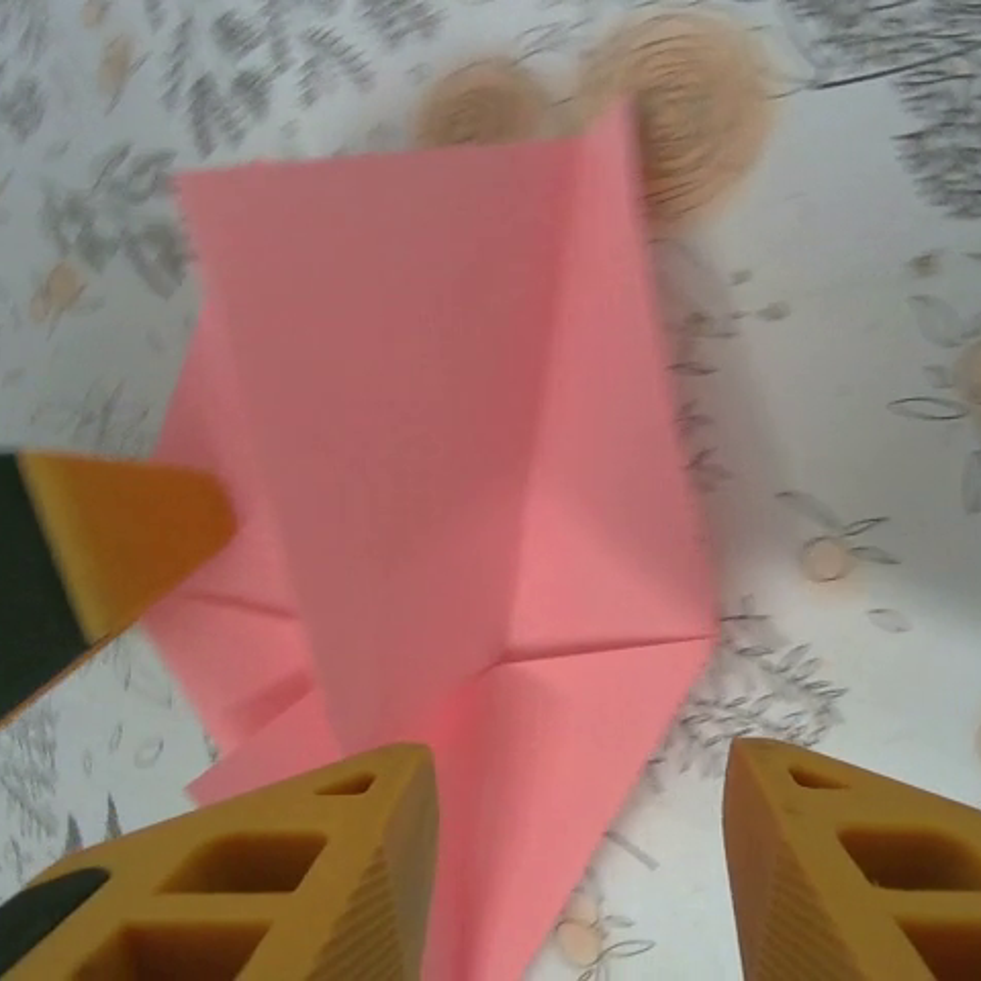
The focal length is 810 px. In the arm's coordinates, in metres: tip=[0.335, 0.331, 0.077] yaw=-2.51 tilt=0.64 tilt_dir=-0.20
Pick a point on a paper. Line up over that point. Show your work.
Paper: pixel (426, 403)
Going straight down, the gripper lands at: (733, 672)
Gap right in the image ≈ -0.046 m
Gap up in the image ≈ 0.049 m
Image right, in the arm's axes = (cos(yaw), sin(yaw)) = (cos(-2.51), sin(-2.51)) = (-0.807, -0.590)
Image up, in the arm's axes = (-sin(yaw), cos(yaw)) = (0.590, -0.807)
Move = gap right × image right + gap up × image up = -0.046 × (-0.807, -0.590) + 0.049 × (0.590, -0.807) = (0.066, -0.012) m
New position = tip + move = (0.335, 0.331) + (0.066, -0.012) = (0.401, 0.319) m
Length of the move = √(0.066² + (-0.012)²) = 0.067 m
Lined up before the move (within 0.02 m)? 0.067 ≥ 0.02, so no
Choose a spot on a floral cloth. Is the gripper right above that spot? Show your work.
Floral cloth: pixel (939, 246)
Going straight down, the gripper lands at: (733, 672)
Gap right in the image ≈ 0.035 m
Gap up in the image ≈ 0.075 m
Image right, in the arm's axes = (cos(yaw), sin(yaw)) = (cos(-2.51), sin(-2.51)) = (-0.807, -0.590)
Image up, in the arm's axes = (-sin(yaw), cos(yaw)) = (0.590, -0.807)
Move = gap right × image right + gap up × image up = 0.035 × (-0.807, -0.590) + 0.075 × (0.590, -0.807) = (0.016, -0.081) m
New position = tip + move = (0.335, 0.331) + (0.016, -0.081) = (0.351, 0.250) m
Length of the move = √(0.016² + (-0.081)²) = 0.083 m
Lined up (within 0.02 m)? 0.083 ≥ 0.02, so no
